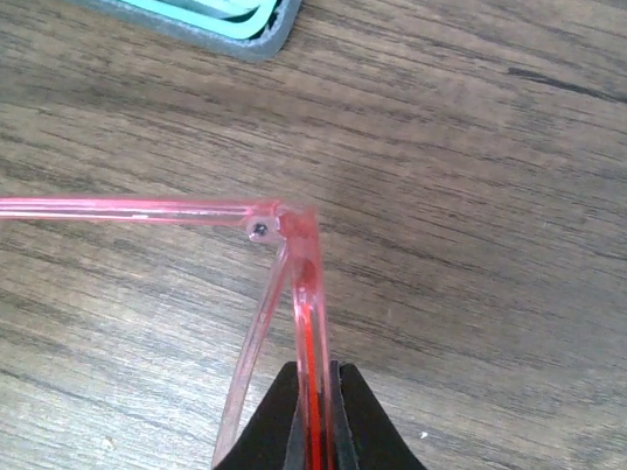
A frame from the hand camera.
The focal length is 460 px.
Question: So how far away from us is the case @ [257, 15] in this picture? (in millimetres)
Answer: 104 millimetres

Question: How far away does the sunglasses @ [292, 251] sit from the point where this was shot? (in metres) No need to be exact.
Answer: 0.13 metres

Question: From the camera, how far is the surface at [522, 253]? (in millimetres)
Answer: 122 millimetres

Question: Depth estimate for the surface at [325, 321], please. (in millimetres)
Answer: 124 millimetres

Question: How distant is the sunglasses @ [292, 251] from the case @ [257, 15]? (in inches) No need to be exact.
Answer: 2 inches

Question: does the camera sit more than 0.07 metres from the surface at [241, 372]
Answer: Yes

